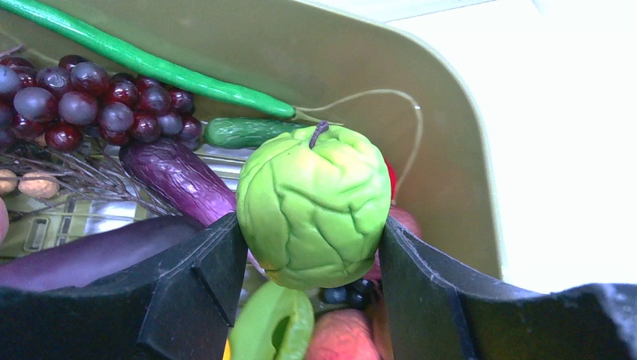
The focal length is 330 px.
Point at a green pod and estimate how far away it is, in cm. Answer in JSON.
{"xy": [270, 333], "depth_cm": 22.8}
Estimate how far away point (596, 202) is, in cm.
48.9
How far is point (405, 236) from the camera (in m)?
0.111
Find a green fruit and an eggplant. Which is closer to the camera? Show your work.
Green fruit: at (315, 190), depth ≈ 11.2 cm
Eggplant: at (160, 161), depth ≈ 23.8 cm
Compare the depths: 11.2 < 23.8
Closer: green fruit
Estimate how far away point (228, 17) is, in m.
0.206
